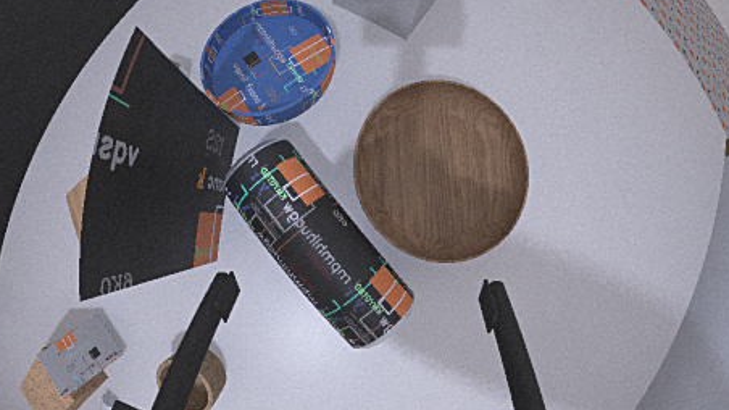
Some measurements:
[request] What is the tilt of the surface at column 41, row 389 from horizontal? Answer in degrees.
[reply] 0
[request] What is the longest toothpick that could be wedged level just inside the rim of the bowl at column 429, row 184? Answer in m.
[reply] 0.12
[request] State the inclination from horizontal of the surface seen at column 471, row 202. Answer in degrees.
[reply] 0
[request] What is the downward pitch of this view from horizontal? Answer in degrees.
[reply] 85
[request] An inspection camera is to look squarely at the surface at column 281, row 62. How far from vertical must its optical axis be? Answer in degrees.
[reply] 0
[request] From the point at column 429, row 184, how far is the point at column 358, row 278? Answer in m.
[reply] 0.09
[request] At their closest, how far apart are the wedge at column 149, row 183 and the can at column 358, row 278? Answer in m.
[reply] 0.01
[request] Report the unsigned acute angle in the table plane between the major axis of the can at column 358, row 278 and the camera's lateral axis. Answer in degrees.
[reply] 51
